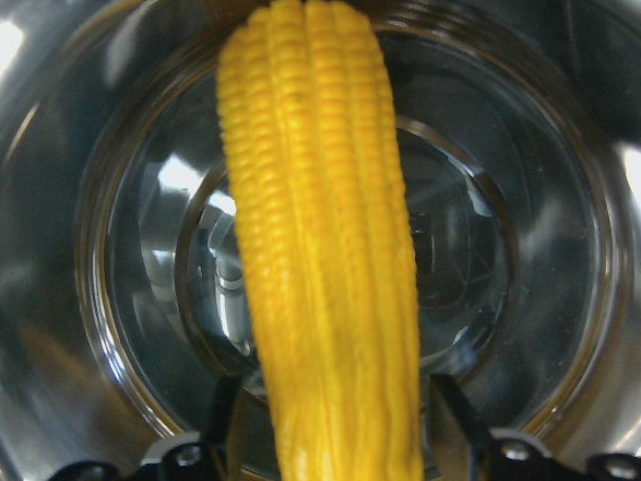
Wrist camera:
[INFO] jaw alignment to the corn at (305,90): Left: 0.9 centimetres, up: 9.5 centimetres.
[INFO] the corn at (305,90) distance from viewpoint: 13.9 centimetres.
